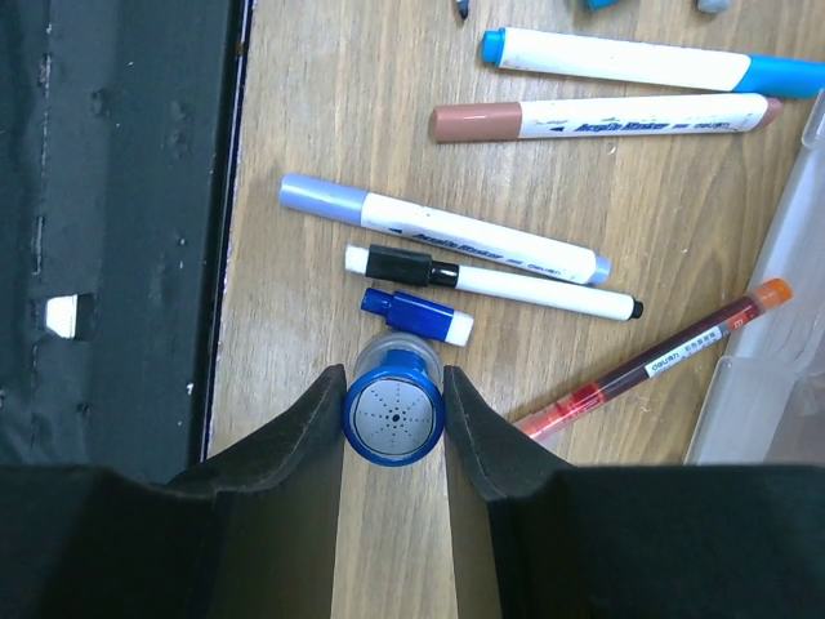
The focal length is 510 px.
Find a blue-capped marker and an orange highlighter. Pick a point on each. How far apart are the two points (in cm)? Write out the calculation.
Blue-capped marker: pixel (433, 321), depth ≈ 18.6 cm
Orange highlighter: pixel (717, 325), depth ≈ 18.3 cm
Gap in the image plane ≈ 10.3 cm
Depth gap = 18.6 − 18.3 = 0.3 cm
Distance = √(gap in the image plane² + depth gap²) = √(10.3² + 0.3²) = 10.3 cm
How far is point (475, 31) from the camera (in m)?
0.182
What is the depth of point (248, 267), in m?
0.192
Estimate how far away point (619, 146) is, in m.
0.188
